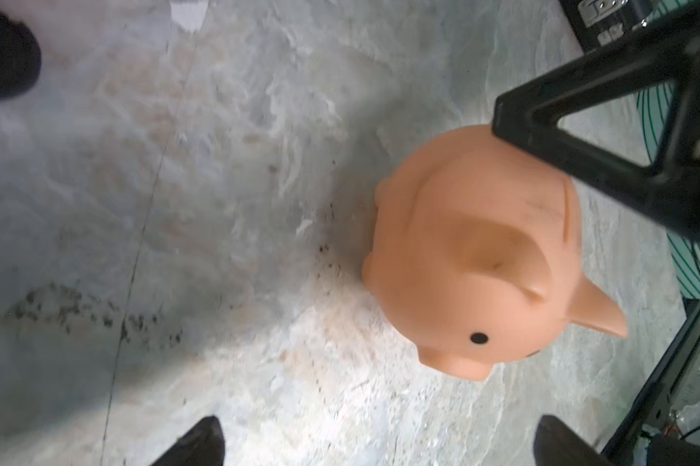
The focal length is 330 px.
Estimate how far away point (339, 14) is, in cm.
21.3
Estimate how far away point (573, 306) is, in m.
0.139
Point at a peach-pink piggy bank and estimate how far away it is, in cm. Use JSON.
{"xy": [473, 277], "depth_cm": 12.8}
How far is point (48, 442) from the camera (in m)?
0.123
